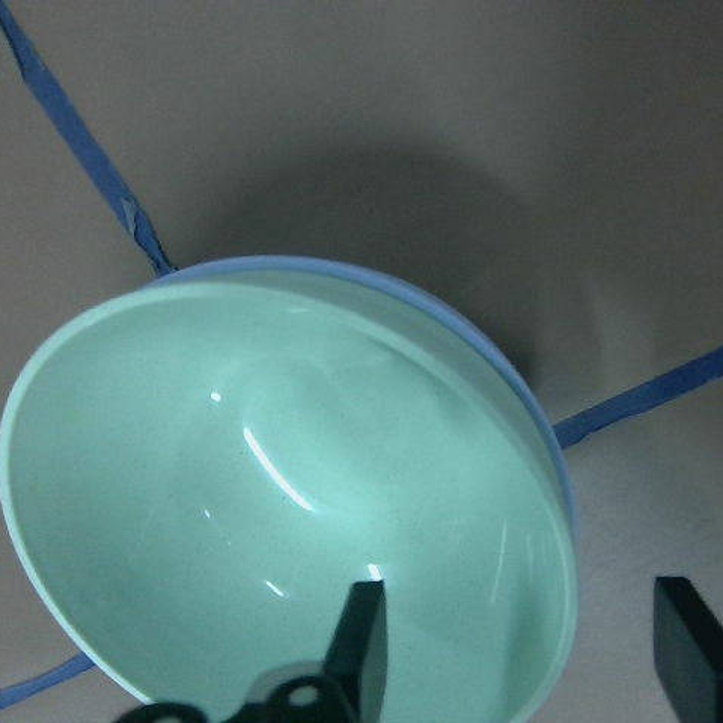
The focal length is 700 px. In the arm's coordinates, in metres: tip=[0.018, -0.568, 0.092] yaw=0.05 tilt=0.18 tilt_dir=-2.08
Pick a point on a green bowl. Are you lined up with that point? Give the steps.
Green bowl: at (246, 437)
Going straight down, the gripper lands at: (525, 451)
Offset right in the picture ≈ -0.095 m
Offset up in the picture ≈ 0.012 m
Picture right, in the arm's axes = (cos(yaw), sin(yaw)) = (cos(0.05), sin(0.05)) = (0.999, 0.050)
Picture up, in the arm's axes = (-sin(yaw), cos(yaw)) = (-0.050, 0.999)
Move = offset right * picture right + offset up * picture up = -0.095 * (0.999, 0.050) + 0.012 * (-0.050, 0.999) = (-0.096, 0.007) m
Target = tip + move = (0.018, -0.568) + (-0.096, 0.007) = (-0.078, -0.561) m
Distance to move = sqrt((-0.096)^2 + 0.007^2) = 0.096 m
Lined up (within 0.02 m)? 0.096 >= 0.02, so no
